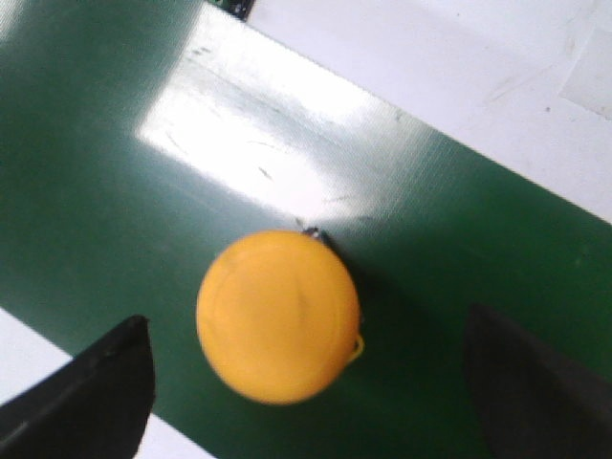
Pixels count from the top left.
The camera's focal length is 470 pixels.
**how far is the yellow button off the gripper centerline, left or right in centimetres? Just the number. Positive means right.**
-0.9

**Quick one: in the hand's frame, is the yellow button up or down from the tool line, and how far in centimetres? Just the number. Use signs: + is down.**
-1.1

**Depth of the yellow button from the viewer in centimetres? Just the number.**
11.0

